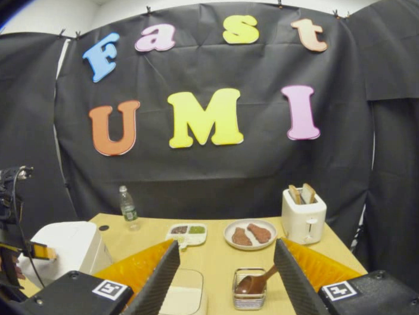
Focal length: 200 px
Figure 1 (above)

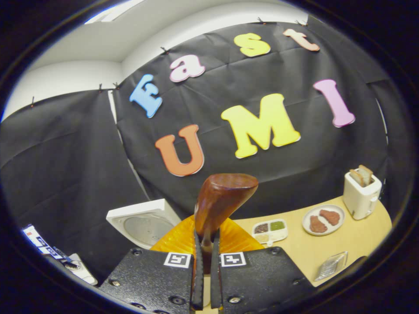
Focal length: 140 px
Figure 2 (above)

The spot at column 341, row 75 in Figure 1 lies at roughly 80 centimeters from the camera.
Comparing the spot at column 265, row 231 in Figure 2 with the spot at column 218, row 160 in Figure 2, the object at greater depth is the spot at column 218, row 160 in Figure 2.
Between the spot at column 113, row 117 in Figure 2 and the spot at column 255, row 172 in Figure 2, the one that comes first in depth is the spot at column 255, row 172 in Figure 2.
